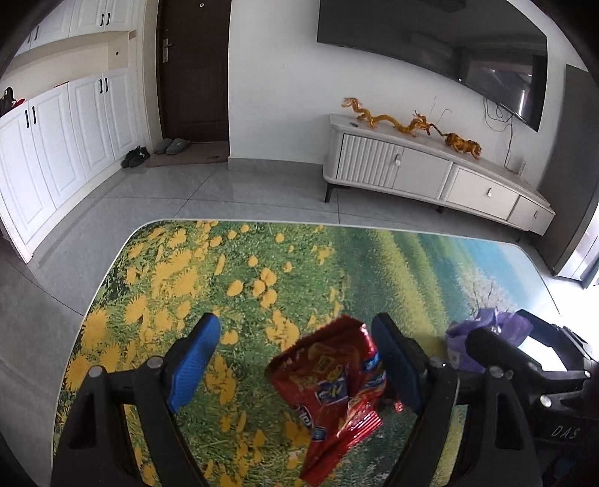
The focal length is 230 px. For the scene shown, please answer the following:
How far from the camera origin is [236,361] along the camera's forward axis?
13.6cm

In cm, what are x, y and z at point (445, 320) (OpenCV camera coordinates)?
(12.9, 5.9, 16.3)

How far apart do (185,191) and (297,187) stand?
65.9cm

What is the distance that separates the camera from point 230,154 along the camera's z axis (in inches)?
52.46

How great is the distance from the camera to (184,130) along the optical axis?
5.712 feet

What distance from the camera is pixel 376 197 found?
1.225 metres

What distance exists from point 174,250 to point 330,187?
990 millimetres

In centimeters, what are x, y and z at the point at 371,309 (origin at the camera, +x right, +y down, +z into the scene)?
(5.9, 4.5, 17.1)

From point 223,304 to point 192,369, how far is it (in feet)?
0.302

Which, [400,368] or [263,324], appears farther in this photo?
[263,324]

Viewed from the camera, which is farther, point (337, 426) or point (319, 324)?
point (319, 324)

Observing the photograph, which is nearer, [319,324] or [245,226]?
[319,324]

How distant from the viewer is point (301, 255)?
20.8cm

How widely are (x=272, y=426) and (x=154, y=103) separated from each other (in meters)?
2.416

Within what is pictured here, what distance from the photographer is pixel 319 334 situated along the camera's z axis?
86 mm

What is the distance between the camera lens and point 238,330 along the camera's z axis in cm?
15.2

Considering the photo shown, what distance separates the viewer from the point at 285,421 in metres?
0.109

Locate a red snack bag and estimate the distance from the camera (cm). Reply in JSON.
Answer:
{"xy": [330, 390], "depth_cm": 8.7}
